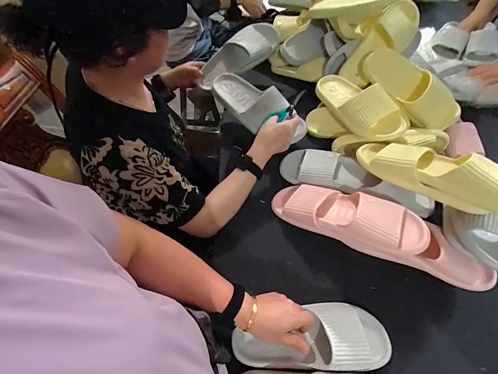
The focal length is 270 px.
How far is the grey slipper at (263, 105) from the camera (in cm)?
72.8
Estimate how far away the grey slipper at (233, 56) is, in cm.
84.1
